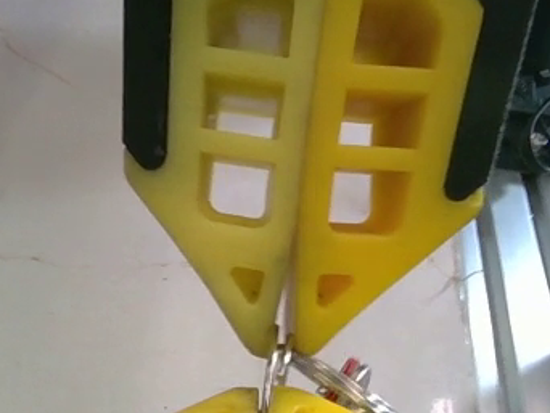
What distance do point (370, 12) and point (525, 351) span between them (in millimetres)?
232

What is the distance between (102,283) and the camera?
27.5 cm

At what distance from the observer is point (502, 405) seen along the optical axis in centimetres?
25.6

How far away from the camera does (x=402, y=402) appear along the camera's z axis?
9.94 inches

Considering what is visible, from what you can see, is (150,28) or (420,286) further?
(420,286)

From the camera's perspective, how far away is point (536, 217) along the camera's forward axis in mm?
329

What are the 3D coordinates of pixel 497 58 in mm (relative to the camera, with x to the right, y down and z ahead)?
(28, -18, 79)

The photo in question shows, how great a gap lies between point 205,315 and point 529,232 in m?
0.168

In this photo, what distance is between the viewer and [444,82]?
0.080m

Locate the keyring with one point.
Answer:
(279, 368)

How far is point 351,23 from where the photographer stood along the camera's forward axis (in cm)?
7.7

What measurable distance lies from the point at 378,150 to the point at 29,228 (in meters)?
0.243

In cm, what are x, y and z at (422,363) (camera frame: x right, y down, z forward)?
(6.1, 6.5, 26.5)

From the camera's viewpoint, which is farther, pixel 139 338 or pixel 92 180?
pixel 92 180

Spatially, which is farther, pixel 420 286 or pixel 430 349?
pixel 420 286

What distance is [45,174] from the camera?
0.313 m

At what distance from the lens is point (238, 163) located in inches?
3.33
